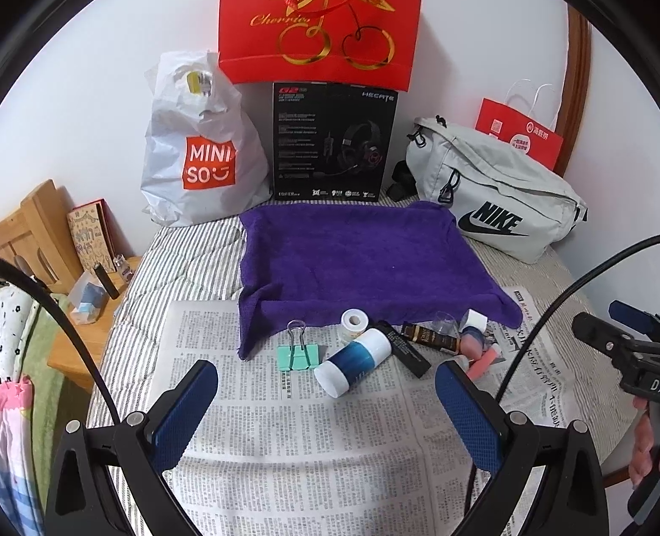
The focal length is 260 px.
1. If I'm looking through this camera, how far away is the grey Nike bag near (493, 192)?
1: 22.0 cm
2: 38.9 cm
2
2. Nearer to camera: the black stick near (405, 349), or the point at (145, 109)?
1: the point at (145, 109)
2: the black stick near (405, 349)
2
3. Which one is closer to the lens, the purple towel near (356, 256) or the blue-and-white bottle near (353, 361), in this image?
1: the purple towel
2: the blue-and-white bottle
2
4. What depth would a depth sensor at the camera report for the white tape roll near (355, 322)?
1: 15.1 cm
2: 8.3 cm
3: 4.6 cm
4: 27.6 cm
4
